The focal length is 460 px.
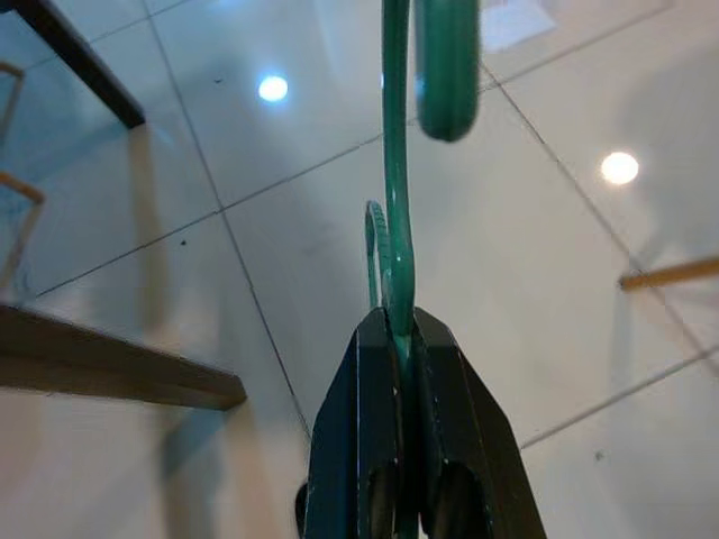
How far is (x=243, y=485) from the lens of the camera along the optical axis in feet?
2.04

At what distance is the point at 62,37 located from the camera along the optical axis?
0.80 metres

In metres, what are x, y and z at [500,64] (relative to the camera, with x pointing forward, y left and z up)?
(0.883, -0.276, 0.398)

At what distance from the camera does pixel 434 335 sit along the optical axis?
0.283 ft

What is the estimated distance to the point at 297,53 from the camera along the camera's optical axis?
3.079ft

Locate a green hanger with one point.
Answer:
(396, 168)

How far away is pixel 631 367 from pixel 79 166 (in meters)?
1.03

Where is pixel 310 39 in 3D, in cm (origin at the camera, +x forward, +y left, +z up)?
(94.9, 10.1, 47.9)

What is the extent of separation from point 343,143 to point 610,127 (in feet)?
1.58

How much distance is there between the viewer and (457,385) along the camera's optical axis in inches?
2.99

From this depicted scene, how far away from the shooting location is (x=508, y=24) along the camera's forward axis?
92.0 cm

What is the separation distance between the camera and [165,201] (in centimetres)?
84.8

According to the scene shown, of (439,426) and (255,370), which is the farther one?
(255,370)

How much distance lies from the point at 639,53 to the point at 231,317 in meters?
0.90

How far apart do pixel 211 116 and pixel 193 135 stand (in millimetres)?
53

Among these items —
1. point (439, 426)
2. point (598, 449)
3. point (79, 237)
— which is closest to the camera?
point (439, 426)

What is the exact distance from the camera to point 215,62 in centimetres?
93.7

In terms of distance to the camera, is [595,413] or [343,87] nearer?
[595,413]
